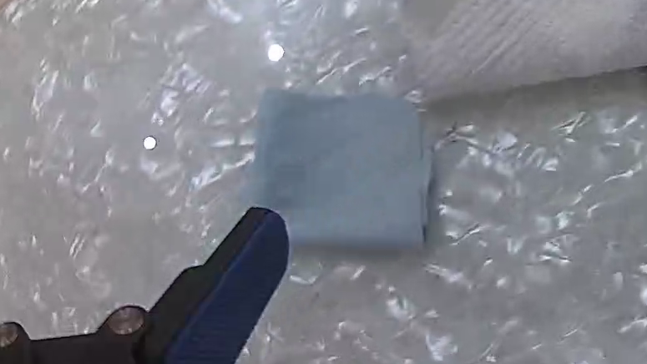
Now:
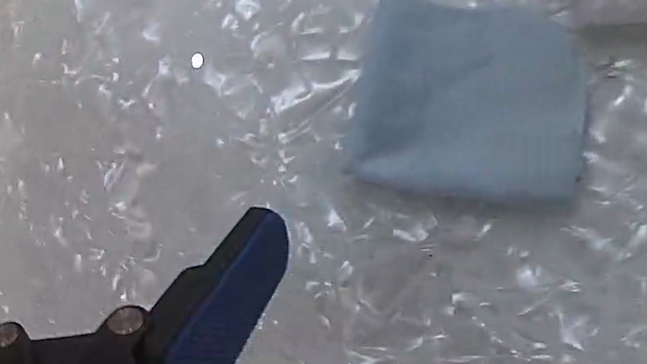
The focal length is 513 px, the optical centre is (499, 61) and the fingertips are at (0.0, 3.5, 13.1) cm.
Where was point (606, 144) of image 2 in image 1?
[453, 197]
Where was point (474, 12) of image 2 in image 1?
[338, 100]
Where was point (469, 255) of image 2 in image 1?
[349, 292]
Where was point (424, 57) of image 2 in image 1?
[301, 139]
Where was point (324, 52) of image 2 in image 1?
[229, 139]
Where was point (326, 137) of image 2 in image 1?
[234, 206]
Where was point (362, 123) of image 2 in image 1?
[258, 195]
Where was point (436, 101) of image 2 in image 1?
[311, 174]
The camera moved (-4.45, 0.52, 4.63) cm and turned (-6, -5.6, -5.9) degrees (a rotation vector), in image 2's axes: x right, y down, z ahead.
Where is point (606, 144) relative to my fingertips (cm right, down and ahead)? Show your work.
Same point in image 1: (453, 197)
Lens distortion: small
With the camera's turn undone = (453, 197) rotated by (6, 5.6, 5.9) degrees = (493, 138)
Shift in x = 493 - 606 = -113 px
Pixels from centre = 493 - 499 = -6 px
Depth = (focal length * move right - pixels from centre * move ahead) / shift = (513 * (-4.45) - (-6) * 4.63) / (-113) = (-2282.85 - (-27.78)) / (-113) = -2255.07 / (-113) = 20.0 cm
Right of the camera ~ 4.3 cm
Down from the camera ~ 3.3 cm
Offset = (right, down, depth) - fingertips = (4.3, 3.3, 20.0) - (0.0, 3.5, 13.1) = (4.3, -0.2, 6.9) cm
Is that point where the fingertips would close? no
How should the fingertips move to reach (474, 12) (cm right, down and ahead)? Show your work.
Same point in image 1: (338, 100)
Lens distortion: too large to triangulate
Depth by eye ~ 20.9 cm
Right of the camera = (x - centre x) * depth / focal length = (474 - 499) * 20.9 / 513 = -1.0 cm
Down from the camera = (y - centre y) * depth / focal length = (12 - 61) * 20.9 / 513 = -2.0 cm
Offset = (right, down, depth) - fingertips = (-1.0, -2.0, 20.9) - (0.0, 3.5, 13.1) = (-1.0, -5.5, 7.8) cm
Is that point where the fingertips would close? no
